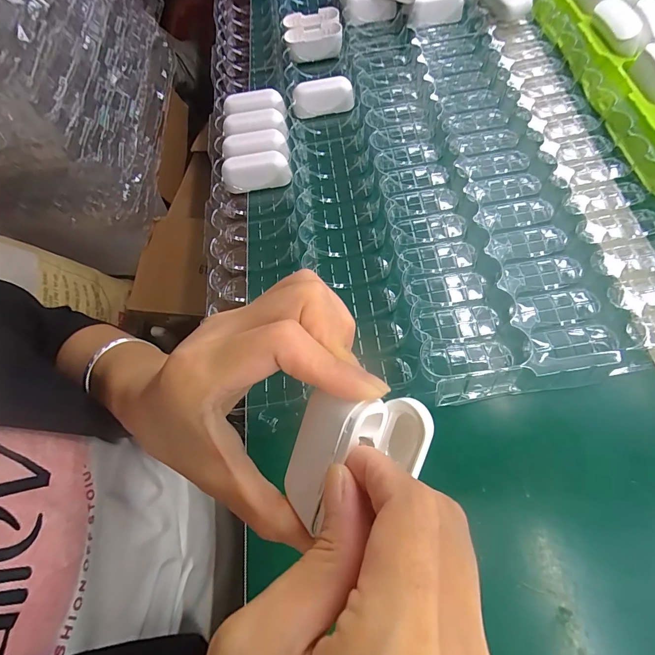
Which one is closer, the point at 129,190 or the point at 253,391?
the point at 253,391

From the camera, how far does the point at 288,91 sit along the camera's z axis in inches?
14.91

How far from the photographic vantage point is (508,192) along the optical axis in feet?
1.018

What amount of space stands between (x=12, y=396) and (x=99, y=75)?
30.50 inches

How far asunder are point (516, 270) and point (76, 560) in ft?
1.143

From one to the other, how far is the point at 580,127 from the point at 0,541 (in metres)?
0.515

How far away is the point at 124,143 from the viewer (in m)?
0.777

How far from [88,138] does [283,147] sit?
0.546 metres

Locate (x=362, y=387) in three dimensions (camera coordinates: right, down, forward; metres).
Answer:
(0.014, 0.022, 0.132)

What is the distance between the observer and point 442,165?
0.338m

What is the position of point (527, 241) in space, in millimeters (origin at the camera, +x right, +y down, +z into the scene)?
(170, -73, 289)

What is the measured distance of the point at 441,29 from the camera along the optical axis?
0.413 metres

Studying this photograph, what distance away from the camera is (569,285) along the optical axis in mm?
269

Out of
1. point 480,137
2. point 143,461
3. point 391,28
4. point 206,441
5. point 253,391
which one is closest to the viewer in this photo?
point 206,441

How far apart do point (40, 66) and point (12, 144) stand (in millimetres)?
131

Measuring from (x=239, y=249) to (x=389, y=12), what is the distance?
36.7 centimetres

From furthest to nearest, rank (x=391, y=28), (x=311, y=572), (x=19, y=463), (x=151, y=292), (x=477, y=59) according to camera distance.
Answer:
(x=151, y=292) > (x=391, y=28) > (x=477, y=59) > (x=19, y=463) > (x=311, y=572)

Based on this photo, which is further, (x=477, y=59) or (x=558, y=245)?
(x=477, y=59)

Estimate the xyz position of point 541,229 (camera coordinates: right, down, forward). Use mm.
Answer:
(184, -85, 292)

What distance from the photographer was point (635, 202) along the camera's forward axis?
283mm

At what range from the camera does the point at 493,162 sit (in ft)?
1.072

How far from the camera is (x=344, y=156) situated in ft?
1.179
